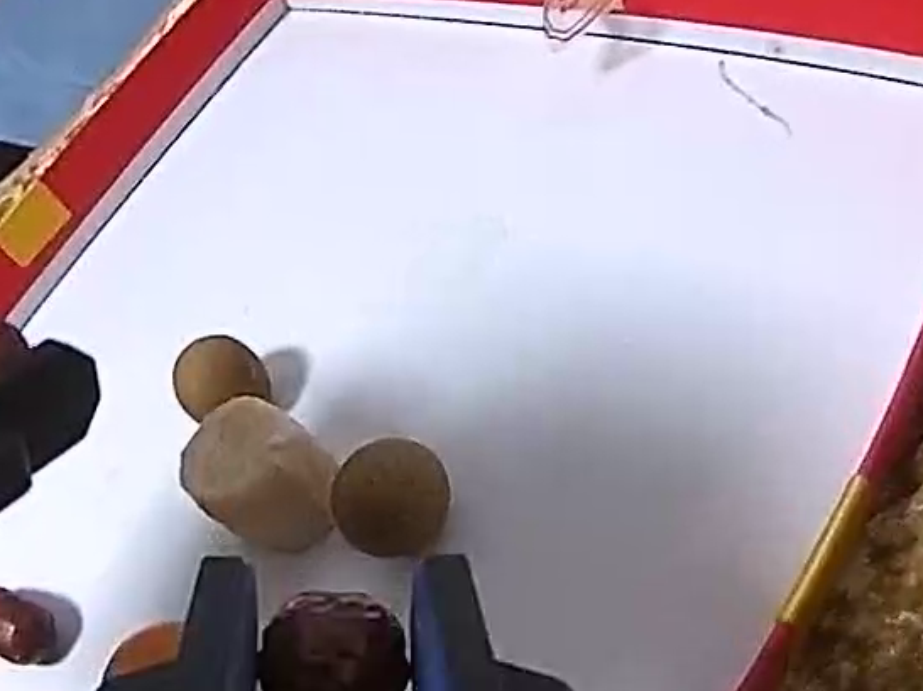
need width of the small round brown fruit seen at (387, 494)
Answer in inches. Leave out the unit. 0.9
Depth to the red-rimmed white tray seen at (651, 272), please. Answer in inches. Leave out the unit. 8.4
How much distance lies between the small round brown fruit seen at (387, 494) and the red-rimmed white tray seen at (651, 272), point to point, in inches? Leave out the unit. 2.9
